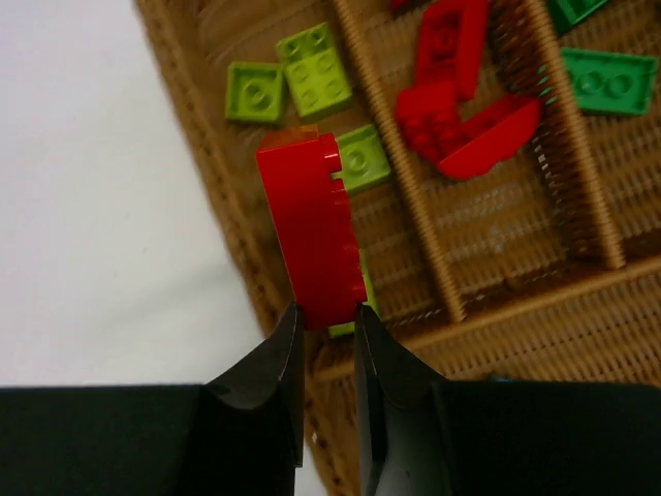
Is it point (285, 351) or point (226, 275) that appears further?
point (226, 275)

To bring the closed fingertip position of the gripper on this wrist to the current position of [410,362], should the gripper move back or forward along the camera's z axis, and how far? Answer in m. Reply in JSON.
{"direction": "back", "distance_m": 0.058}

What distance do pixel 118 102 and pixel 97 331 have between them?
169 mm

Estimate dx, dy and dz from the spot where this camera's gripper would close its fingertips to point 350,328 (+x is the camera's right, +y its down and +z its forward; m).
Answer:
(0.011, 0.025, 0.104)

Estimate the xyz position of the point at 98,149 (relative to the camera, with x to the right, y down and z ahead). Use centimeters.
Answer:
(-17.5, -7.6, 29.3)

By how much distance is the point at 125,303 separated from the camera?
0.30 m

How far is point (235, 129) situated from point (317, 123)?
0.05 m

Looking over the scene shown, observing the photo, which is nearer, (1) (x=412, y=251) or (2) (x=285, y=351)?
(2) (x=285, y=351)

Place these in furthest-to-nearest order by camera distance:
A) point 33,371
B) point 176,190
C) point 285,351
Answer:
point 33,371, point 176,190, point 285,351

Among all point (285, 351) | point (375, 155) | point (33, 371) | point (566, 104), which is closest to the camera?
point (285, 351)

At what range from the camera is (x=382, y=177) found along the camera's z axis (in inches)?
9.50

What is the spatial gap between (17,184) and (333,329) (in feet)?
0.86

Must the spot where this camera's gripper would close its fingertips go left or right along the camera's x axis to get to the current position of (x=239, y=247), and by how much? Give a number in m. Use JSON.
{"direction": "left", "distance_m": 0.051}

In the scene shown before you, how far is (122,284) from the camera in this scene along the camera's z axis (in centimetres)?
29.8

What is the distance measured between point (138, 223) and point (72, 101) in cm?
10.2

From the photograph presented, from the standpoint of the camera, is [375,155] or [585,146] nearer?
[585,146]

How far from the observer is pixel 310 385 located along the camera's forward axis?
223 millimetres

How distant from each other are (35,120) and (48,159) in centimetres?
3.0

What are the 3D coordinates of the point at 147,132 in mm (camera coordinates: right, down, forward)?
(-136, -86, 288)

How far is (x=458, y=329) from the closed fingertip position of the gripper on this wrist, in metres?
0.09

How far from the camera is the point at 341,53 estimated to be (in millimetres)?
251

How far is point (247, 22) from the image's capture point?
267 mm

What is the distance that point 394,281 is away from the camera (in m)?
0.27

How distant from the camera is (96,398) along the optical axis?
0.03m

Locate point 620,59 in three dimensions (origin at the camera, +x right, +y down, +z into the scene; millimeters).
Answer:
(164, -112, 233)

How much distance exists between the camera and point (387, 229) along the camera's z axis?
266 mm

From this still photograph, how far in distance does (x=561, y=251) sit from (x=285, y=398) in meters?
0.24
